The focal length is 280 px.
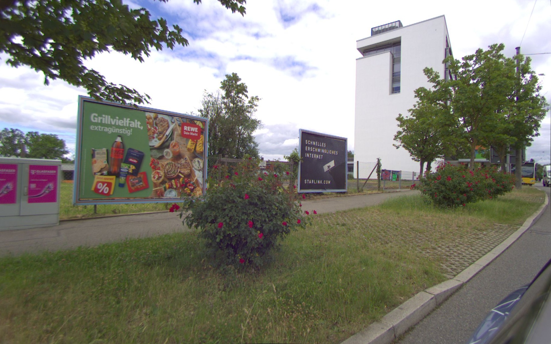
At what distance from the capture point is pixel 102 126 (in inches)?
312

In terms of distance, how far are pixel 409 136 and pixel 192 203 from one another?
2647 centimetres

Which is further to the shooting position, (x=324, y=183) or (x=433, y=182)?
(x=324, y=183)

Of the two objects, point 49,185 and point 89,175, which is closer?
point 49,185

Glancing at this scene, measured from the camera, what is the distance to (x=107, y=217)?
7656 millimetres

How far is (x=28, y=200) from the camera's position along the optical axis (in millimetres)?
6357

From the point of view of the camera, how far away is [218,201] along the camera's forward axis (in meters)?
3.97

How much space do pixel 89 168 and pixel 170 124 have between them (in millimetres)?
2591

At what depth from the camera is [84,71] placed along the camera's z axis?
3.24 m

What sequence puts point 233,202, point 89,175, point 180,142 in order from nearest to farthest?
point 233,202 < point 89,175 < point 180,142

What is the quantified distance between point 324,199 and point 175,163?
6958 mm

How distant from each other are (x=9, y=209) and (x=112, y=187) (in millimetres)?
2262

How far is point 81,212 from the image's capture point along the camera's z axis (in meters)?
8.18

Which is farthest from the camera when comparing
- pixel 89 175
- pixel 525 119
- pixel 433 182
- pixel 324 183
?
pixel 525 119

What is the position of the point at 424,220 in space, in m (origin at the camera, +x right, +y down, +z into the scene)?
(4.29, 1.41, 8.04)

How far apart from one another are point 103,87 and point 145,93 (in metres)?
0.58

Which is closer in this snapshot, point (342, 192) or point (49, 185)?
point (49, 185)

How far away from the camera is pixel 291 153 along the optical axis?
41.8 ft

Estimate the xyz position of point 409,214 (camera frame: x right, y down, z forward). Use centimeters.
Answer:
(439, 140, 907)

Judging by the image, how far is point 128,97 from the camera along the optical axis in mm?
4190

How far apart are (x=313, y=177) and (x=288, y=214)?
16.9 feet

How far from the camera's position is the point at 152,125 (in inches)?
348

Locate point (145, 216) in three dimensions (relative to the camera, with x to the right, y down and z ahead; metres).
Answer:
(-3.52, 1.28, 7.95)
